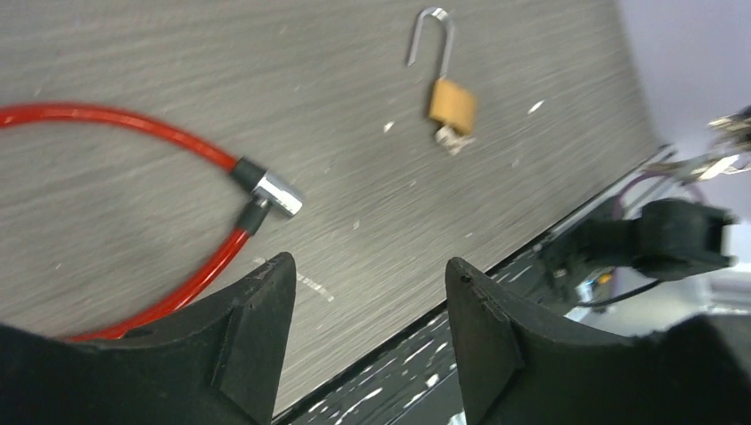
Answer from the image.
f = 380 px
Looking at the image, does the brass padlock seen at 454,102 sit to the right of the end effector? yes
